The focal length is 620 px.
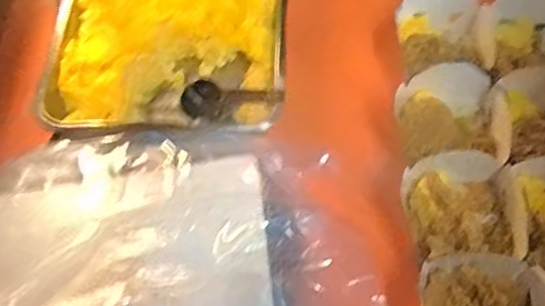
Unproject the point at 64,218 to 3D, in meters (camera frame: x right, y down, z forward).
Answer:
(-0.196, 0.060, 0.647)

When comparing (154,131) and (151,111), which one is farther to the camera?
(151,111)

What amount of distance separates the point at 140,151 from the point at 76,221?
9.5 cm

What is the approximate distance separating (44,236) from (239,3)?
0.359 metres

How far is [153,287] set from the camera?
590mm

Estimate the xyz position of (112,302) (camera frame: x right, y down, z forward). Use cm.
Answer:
(-13.4, 12.6, 58.5)

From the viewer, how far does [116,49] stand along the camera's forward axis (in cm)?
79.2

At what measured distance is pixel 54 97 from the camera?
30.51 inches

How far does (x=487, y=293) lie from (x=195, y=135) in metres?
0.350

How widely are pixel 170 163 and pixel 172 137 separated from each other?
3.9cm

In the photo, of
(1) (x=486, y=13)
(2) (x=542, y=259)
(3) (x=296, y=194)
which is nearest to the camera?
(2) (x=542, y=259)

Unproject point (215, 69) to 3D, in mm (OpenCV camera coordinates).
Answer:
(-70, -109, 807)

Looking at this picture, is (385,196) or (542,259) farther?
(385,196)

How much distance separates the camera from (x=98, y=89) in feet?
2.583

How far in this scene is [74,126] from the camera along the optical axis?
750 millimetres

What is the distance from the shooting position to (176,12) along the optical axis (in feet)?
2.632

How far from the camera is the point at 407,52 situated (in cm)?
72.4

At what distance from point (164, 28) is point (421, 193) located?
0.385 m

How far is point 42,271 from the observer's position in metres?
0.615

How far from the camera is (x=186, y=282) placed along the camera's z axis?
59.0cm

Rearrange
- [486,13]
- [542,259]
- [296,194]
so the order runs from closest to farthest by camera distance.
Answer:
1. [542,259]
2. [296,194]
3. [486,13]

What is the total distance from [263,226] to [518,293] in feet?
0.861
